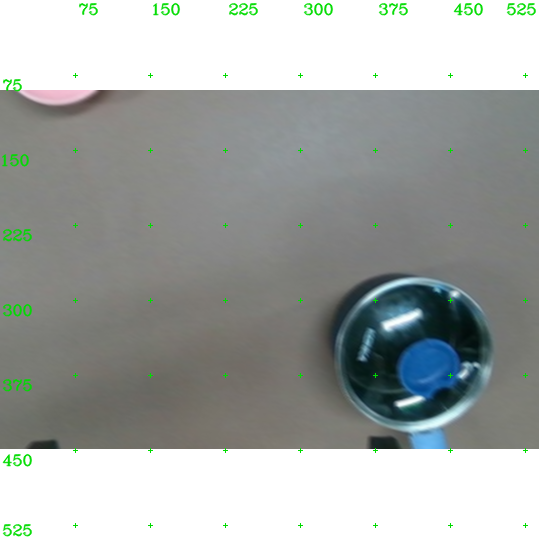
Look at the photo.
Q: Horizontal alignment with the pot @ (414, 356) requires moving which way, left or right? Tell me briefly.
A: The pot @ (414, 356) lies to the gripper's right.
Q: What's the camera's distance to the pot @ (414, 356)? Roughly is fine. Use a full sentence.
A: The distance between the camera and the pot @ (414, 356) comes out to 529 millimeters.
